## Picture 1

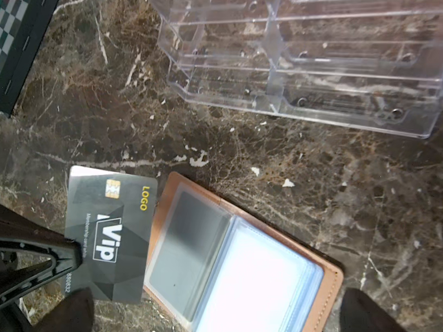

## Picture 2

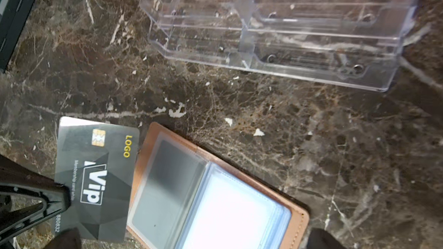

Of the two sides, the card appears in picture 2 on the left.
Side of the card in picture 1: left.
